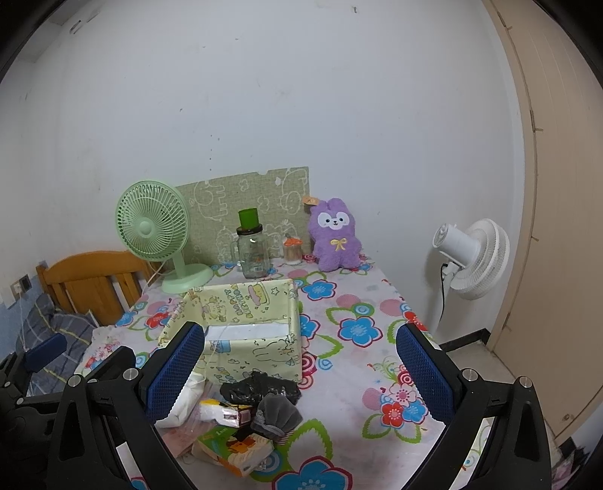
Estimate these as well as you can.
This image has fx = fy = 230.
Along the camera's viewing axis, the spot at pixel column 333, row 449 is 20.0 centimetres out.
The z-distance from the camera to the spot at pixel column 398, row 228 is 76.4 centimetres.
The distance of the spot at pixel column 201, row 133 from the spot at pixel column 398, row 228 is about 72.9 centimetres.
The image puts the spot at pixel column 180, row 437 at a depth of 20.5 centimetres.
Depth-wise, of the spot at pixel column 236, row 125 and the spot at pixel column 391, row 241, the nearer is the spot at pixel column 236, row 125.
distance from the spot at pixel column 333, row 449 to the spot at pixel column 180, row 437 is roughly 19.4 centimetres
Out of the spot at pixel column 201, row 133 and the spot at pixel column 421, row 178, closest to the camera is the spot at pixel column 201, row 133.
